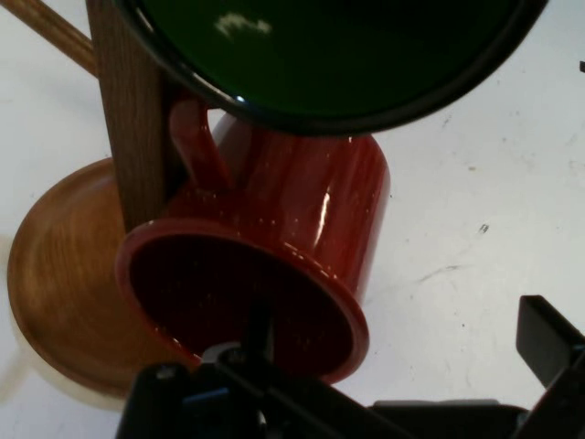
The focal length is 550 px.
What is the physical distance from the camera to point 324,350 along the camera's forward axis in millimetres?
227

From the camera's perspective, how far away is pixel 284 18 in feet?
0.44

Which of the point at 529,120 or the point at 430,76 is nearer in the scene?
the point at 430,76

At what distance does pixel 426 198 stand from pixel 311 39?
25.2 cm

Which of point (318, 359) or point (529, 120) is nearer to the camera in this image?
point (318, 359)

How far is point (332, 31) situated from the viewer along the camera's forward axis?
0.436ft

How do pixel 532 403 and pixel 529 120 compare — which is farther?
pixel 529 120

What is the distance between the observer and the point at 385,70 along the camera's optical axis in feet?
0.42

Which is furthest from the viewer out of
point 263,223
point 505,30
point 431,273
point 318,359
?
point 431,273

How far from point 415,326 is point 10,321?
8.50 inches

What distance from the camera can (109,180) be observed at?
0.31 metres

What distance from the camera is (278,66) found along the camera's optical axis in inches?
5.23

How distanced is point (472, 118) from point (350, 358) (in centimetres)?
27.2

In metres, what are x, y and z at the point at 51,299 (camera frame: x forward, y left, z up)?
(0.277, 0.120, -0.040)

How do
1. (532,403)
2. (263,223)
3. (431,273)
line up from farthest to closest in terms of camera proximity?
1. (431,273)
2. (532,403)
3. (263,223)

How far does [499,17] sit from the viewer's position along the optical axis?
0.396ft

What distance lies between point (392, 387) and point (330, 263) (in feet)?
0.45

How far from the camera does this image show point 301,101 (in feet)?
0.43

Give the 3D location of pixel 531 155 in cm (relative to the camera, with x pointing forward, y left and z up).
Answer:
(40.2, -17.2, 4.6)

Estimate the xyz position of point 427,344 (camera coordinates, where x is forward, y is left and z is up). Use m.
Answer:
(0.308, -0.075, -0.069)

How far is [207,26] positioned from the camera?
12.9 centimetres

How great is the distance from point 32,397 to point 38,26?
17.5 cm

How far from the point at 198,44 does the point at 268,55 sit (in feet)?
0.05
